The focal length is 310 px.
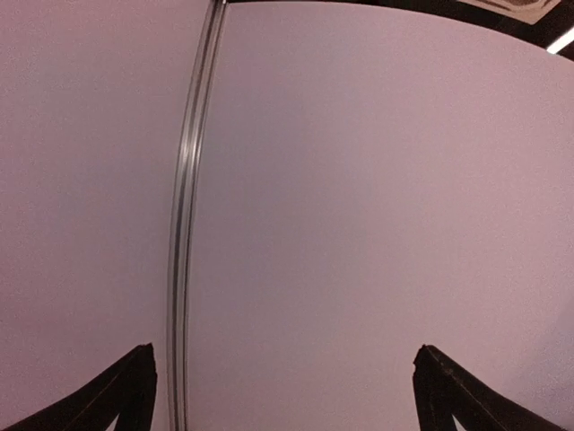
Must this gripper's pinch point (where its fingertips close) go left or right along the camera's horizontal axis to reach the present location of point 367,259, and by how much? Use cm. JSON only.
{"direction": "right", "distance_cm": 14.2}

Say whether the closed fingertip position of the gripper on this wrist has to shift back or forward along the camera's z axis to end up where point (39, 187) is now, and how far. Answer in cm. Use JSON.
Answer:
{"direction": "forward", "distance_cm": 12.5}

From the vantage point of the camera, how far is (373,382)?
497mm

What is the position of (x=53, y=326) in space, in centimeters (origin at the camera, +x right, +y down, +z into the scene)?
(-23.9, 11.9, 23.9)

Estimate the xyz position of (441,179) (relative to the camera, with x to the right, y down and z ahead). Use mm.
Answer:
(279, -57, 494)

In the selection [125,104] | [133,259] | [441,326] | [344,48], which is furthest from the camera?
[344,48]

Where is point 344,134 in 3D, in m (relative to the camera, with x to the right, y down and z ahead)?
(0.106, -0.135, 0.518)

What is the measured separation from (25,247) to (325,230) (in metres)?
0.43

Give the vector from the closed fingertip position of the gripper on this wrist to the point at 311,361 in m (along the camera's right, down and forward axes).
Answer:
(0.050, 0.222, 0.421)

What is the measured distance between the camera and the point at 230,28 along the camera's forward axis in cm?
54.9

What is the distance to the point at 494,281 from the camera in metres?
0.47

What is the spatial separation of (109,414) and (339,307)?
48.6 cm

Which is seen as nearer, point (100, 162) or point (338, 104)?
point (100, 162)

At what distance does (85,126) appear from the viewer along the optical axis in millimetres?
271

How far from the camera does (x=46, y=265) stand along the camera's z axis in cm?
23.4

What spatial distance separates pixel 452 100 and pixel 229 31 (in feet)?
1.51

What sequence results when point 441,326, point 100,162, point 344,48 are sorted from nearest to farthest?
point 100,162, point 441,326, point 344,48

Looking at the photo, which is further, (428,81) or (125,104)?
(428,81)

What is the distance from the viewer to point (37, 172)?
0.21m

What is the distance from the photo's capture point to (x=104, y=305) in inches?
12.97

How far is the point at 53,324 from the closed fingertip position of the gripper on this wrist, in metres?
0.29

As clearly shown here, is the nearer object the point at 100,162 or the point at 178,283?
the point at 100,162

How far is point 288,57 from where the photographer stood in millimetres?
534

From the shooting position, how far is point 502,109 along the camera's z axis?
47.5cm

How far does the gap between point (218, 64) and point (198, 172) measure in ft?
0.73

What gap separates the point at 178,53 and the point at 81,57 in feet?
0.74

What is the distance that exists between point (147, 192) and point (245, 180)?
0.18m
